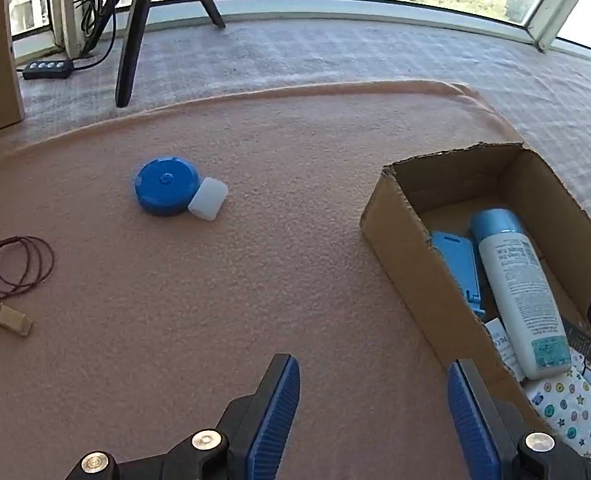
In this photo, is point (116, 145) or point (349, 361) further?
point (116, 145)

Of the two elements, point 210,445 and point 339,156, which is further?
point 339,156

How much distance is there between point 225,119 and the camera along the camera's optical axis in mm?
348

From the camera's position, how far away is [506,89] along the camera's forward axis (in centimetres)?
51.4

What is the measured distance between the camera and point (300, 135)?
0.350m

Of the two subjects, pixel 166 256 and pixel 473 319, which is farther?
pixel 166 256

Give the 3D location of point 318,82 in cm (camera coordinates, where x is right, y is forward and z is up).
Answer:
(2.0, 41.0, 17.4)

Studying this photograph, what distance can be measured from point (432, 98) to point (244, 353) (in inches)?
14.46

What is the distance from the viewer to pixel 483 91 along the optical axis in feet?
1.601

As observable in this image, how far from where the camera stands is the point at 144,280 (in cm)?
24.9

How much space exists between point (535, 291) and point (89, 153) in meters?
0.369

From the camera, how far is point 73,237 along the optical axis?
258 millimetres

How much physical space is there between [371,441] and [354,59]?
1.427 ft

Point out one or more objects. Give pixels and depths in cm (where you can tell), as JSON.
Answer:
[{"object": "cardboard box", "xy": [404, 234], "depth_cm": 24.0}, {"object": "blue cap", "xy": [497, 224], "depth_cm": 27.8}, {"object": "power strip", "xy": [49, 68]}, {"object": "blue tape measure", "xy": [167, 186], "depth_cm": 27.9}, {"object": "clothespin", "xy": [1, 317]}]

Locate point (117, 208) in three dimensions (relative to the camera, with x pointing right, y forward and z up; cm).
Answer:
(-13.6, 27.7, 2.5)

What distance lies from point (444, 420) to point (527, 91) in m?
0.560

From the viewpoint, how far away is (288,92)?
1.253 feet

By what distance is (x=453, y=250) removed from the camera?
0.283 m
